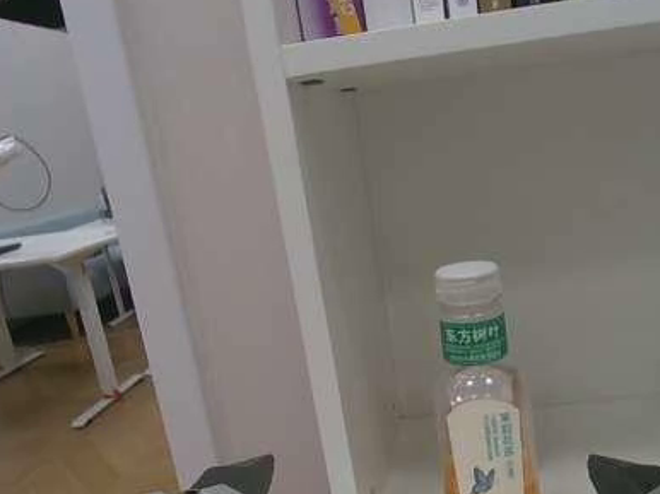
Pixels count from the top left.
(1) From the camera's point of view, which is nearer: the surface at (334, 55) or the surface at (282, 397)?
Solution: The surface at (334, 55)
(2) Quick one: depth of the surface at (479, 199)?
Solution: About 63 cm
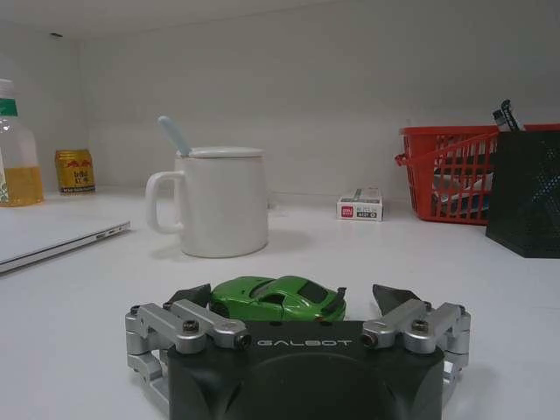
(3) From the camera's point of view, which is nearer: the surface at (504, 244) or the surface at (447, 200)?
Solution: The surface at (504, 244)
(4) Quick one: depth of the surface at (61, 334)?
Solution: About 19 cm
